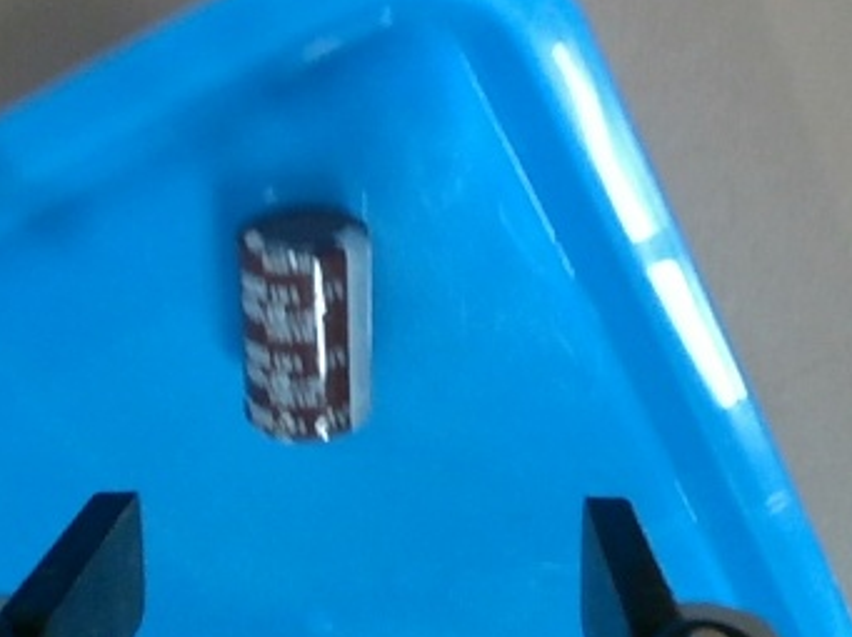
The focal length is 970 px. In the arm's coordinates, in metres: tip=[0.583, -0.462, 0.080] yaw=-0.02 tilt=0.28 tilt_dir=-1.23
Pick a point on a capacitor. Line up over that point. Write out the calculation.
Capacitor: at (301, 328)
Going straight down, the gripper lands at: (347, 396)
Offset right in the image ≈ -0.008 m
Offset up in the image ≈ 0.018 m
Image right, in the arm's axes = (cos(yaw), sin(yaw)) = (cos(-0.02), sin(-0.02)) = (1.000, -0.020)
Image up, in the arm's axes = (-sin(yaw), cos(yaw)) = (0.020, 1.000)
Move = offset right × image right + offset up × image up = -0.008 × (1.000, -0.020) + 0.018 × (0.020, 1.000) = (-0.008, 0.018) m
Goal = tip + move = (0.583, -0.462) + (-0.008, 0.018) = (0.575, -0.444) m
Length of the move = √((-0.008)² + 0.018²) = 0.01970 m
Lined up before the move (within 0.02 m)? 0.01970 < 0.02, so yes
